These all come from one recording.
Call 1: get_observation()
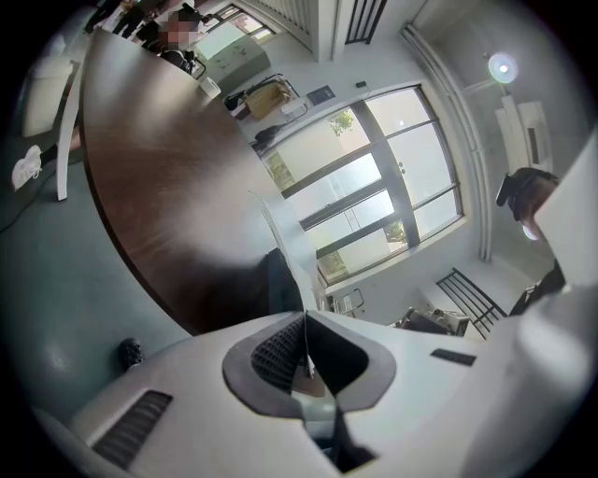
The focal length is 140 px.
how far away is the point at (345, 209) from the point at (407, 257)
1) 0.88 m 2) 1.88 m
2)
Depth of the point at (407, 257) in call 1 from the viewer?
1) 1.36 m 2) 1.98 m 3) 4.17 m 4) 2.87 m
4)
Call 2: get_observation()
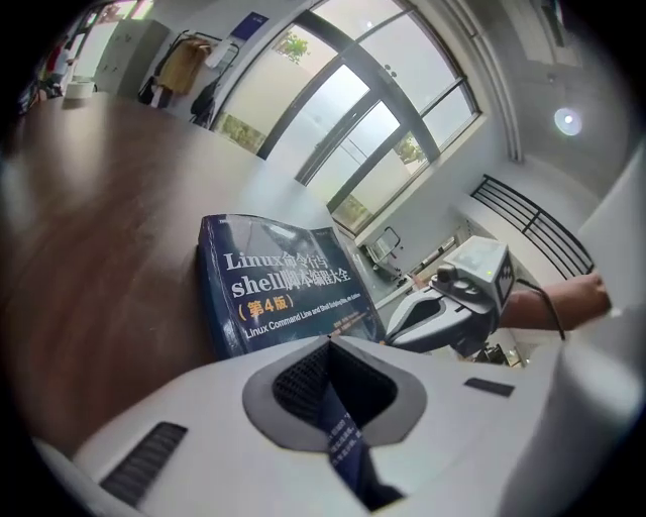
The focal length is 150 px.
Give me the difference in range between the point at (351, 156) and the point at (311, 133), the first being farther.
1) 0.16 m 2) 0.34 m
2)
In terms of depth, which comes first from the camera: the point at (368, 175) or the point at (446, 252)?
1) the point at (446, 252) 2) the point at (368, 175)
2)
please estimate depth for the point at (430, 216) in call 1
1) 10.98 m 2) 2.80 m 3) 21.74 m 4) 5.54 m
2)
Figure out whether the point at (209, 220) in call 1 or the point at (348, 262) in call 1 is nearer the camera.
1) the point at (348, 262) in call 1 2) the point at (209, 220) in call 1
2)
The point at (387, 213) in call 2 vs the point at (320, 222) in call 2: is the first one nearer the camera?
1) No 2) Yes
1)
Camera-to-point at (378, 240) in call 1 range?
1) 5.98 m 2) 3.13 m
2)
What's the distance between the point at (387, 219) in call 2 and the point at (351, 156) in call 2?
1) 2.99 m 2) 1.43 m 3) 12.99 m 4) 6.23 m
2)
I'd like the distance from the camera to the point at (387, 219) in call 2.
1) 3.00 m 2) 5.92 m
1)
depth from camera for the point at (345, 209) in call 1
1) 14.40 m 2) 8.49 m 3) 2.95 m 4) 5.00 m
3)
